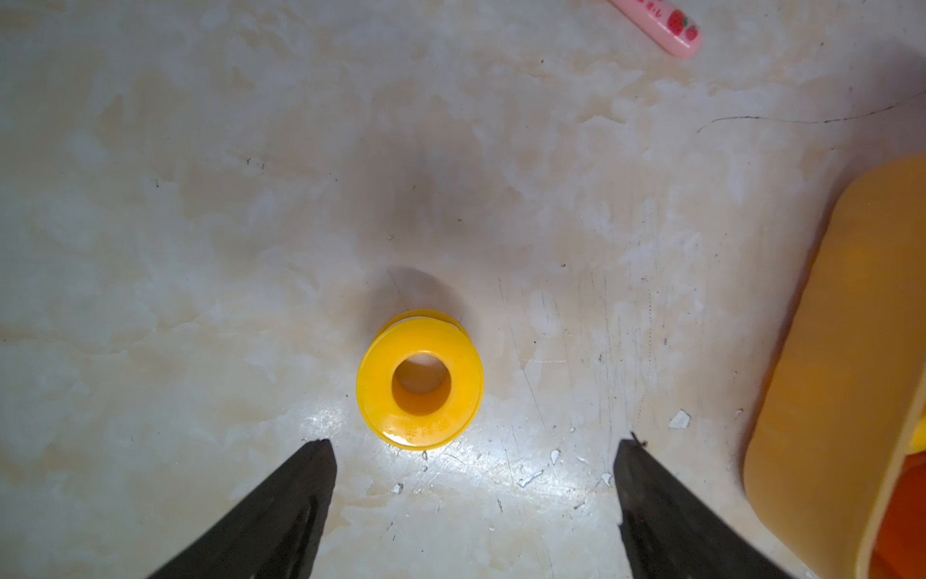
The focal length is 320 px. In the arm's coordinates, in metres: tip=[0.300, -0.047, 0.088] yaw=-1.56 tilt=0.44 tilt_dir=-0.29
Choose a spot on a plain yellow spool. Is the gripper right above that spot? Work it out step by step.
Plain yellow spool: at (416, 420)
Spot straight below the gripper: (450, 392)
Offset right in the picture ≈ -0.015 m
Offset up in the picture ≈ -0.012 m
Picture right, in the arm's axes = (cos(yaw), sin(yaw)) = (cos(-1.56), sin(-1.56)) = (0.011, -1.000)
Picture up, in the arm's axes = (-sin(yaw), cos(yaw)) = (1.000, 0.011)
Move = offset right · picture right + offset up · picture up = -0.015 · (0.011, -1.000) + (-0.012) · (1.000, 0.011) = (-0.012, 0.015) m
Goal = tip + move = (0.300, -0.047) + (-0.012, 0.015) = (0.288, -0.032) m
Length of the move = √((-0.012)² + 0.015²) = 0.019 m
Lined up (within 0.02 m)? 0.019 < 0.02, so yes
